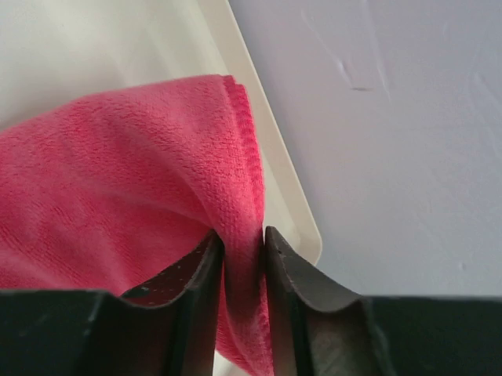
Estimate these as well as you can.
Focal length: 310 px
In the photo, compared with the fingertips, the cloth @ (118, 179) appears higher.
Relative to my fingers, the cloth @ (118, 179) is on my left.
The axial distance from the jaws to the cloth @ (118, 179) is 1.2 centimetres.
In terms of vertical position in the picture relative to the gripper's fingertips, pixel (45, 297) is further down.
